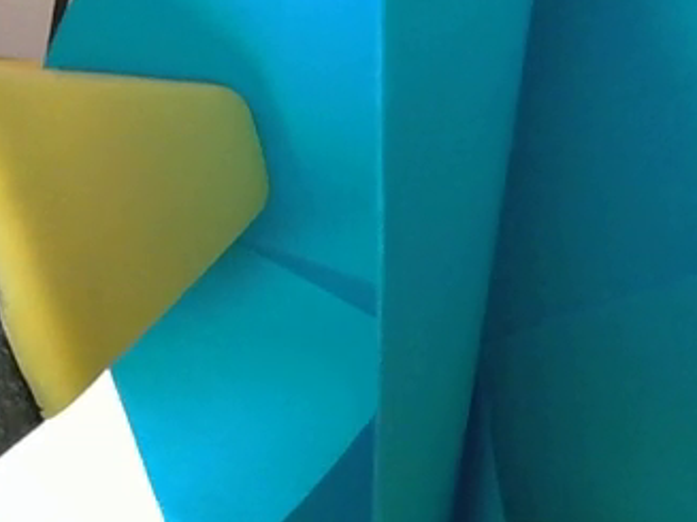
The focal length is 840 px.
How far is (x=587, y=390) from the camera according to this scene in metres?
0.099

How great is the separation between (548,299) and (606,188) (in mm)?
14

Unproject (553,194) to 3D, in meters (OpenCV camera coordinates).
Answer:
(0.024, -0.008, 0.100)

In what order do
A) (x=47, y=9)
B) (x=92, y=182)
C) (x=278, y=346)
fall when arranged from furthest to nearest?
(x=47, y=9) > (x=278, y=346) > (x=92, y=182)

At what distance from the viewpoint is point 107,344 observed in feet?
0.275

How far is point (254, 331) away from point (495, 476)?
0.111 ft

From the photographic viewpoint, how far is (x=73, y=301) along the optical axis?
81mm

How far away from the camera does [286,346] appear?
10.3 centimetres

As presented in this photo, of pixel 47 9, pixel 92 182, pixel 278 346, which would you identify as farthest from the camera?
pixel 47 9

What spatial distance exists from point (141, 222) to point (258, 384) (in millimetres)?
28

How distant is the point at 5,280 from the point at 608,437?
0.068 metres

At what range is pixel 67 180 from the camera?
0.264 feet

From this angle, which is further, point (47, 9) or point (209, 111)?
point (47, 9)

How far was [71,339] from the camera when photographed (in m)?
0.081

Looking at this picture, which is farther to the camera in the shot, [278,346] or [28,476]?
[28,476]

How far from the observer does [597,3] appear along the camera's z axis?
0.097m

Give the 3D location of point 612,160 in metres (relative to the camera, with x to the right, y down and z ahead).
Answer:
(0.030, -0.011, 0.098)

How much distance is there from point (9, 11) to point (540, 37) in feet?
0.351

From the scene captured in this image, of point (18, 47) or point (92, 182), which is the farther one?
point (18, 47)

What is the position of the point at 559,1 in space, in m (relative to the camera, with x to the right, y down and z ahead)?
(0.024, -0.030, 0.098)

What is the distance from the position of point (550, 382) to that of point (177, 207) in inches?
1.89

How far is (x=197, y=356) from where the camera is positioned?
0.107 metres

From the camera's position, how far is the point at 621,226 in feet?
0.321
